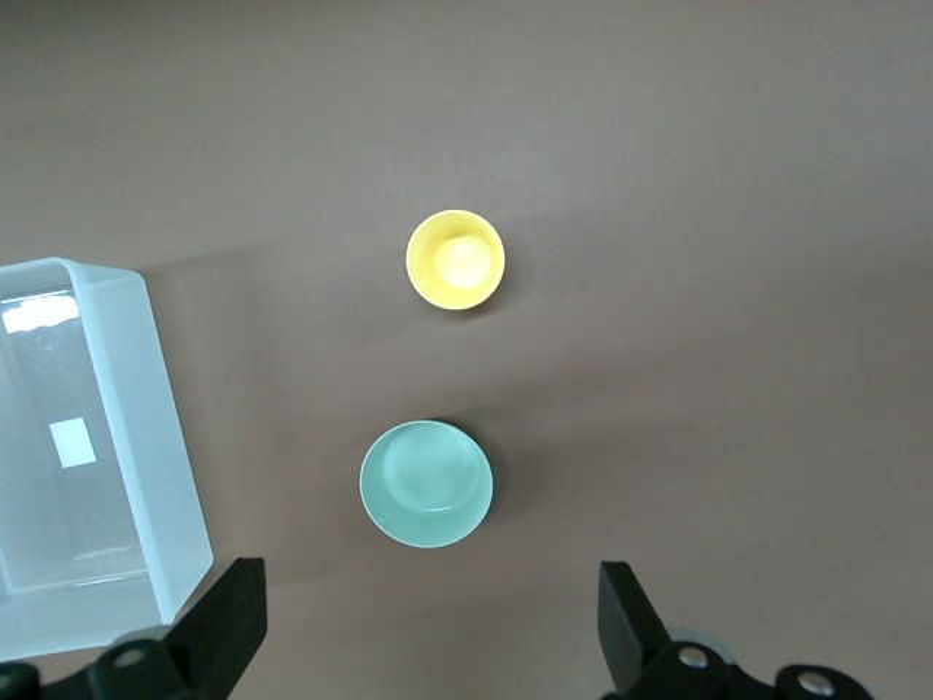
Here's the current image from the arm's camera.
(1) For alignment with the bowl at (426, 474), would you move the gripper left or right?
a: right
b: left
Solution: b
(2) How deep is the bowl at (426, 474) relative to the fingertips, in the gripper's pointing direction?
a: 62.0 cm
b: 37.7 cm
c: 101.9 cm
Solution: b
